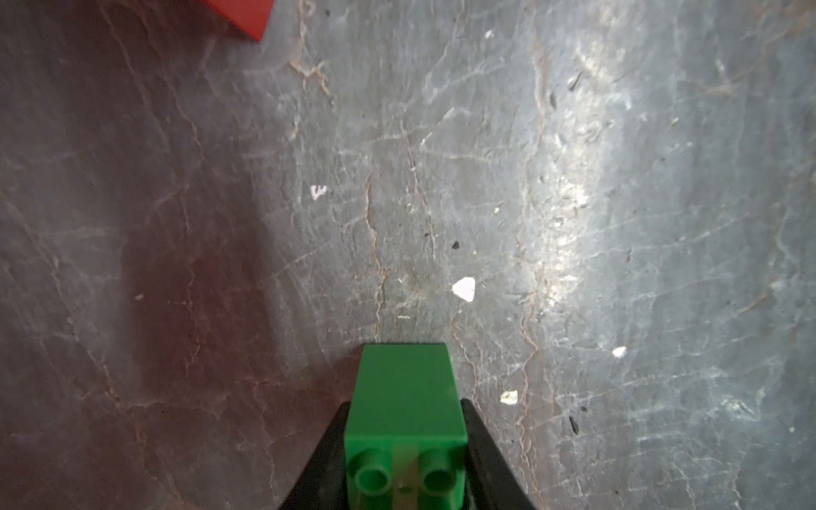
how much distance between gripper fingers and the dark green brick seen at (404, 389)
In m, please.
0.016 m

